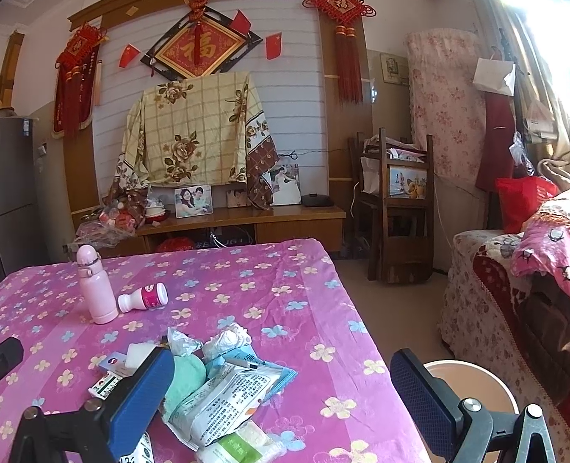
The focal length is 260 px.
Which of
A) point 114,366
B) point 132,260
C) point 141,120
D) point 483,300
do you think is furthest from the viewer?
point 141,120

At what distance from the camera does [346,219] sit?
6.037 ft

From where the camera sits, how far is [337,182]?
1823 millimetres

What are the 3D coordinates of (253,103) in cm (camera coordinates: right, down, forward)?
(-19.4, -81.4, 150.2)

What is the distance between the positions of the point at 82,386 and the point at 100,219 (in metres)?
1.498

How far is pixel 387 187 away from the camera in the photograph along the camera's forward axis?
4.567ft

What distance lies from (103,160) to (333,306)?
77.18 inches

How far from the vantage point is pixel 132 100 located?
150.3cm

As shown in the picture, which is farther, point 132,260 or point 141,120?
point 141,120

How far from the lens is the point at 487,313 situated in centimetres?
60.4

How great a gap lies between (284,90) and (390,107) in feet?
2.614

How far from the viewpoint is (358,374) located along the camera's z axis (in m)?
0.309

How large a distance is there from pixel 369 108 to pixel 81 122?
7.148 feet

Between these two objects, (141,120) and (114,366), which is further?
(141,120)

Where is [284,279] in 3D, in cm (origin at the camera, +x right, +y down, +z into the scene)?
(0.0, 11.4, 61.2)

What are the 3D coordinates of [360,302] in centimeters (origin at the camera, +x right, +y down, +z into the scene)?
(39.7, 36.2, 129.1)

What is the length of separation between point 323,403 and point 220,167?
5.193 ft

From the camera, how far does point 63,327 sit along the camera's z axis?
40.5 centimetres

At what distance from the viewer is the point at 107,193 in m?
1.642

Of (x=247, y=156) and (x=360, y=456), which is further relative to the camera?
(x=247, y=156)

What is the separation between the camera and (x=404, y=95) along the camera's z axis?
1702 millimetres

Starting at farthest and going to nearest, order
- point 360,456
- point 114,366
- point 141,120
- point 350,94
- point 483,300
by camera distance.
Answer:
point 350,94
point 141,120
point 483,300
point 114,366
point 360,456

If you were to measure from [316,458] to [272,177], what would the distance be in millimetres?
1701
